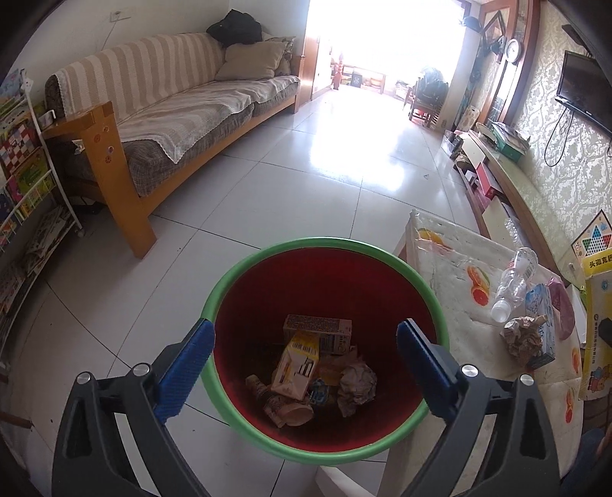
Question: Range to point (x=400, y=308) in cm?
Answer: ~26.5 cm

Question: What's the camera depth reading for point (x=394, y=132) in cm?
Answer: ~197.1 cm

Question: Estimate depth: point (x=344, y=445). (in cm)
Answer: ~15.9 cm

